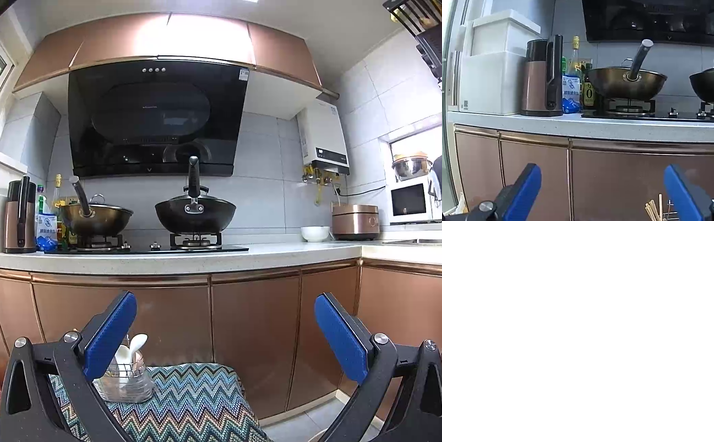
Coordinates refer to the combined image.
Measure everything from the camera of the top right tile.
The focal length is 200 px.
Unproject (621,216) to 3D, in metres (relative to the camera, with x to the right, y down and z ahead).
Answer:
(0.123, 0.325, 0.540)

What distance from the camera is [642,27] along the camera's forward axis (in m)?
0.937

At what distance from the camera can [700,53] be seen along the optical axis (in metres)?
0.926

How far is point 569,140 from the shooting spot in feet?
1.864

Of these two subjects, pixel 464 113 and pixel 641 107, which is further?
pixel 641 107

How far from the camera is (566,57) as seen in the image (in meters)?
1.161

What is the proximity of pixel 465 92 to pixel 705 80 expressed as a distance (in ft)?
2.981

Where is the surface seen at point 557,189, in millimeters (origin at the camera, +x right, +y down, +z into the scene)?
(-70, 246, 594)

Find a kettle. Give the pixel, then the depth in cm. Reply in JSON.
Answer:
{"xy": [541, 81], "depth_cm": 63.7}

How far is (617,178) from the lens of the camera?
0.533 m

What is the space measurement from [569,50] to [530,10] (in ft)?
1.151

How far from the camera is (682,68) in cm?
96.5

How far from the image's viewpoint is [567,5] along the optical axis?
3.737 ft

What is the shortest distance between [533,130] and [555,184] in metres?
0.181

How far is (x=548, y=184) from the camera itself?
1.972 feet

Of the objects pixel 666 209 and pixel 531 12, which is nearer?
pixel 666 209

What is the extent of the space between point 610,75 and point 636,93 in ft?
0.410

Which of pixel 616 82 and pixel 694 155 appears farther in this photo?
pixel 616 82
